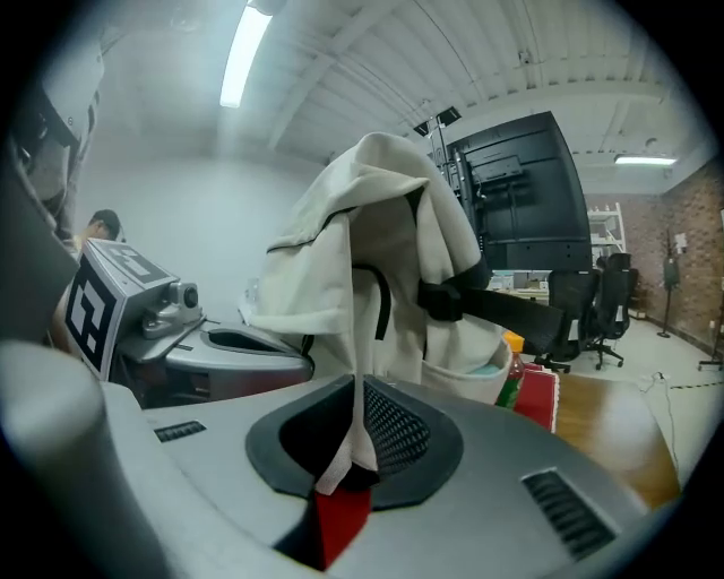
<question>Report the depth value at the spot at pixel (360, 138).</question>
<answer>It's 210.5 cm away.</answer>
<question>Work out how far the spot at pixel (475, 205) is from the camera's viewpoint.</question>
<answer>The spot at pixel (475, 205) sits about 61.7 cm away.</answer>
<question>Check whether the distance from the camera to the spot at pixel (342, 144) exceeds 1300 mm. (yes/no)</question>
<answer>Yes</answer>
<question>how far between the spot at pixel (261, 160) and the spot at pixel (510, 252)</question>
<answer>About 277.2 cm, straight-line.</answer>
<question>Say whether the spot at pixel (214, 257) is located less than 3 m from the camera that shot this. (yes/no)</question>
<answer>Yes</answer>
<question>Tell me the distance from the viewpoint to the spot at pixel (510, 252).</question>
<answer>I'd say 57.9 cm.</answer>
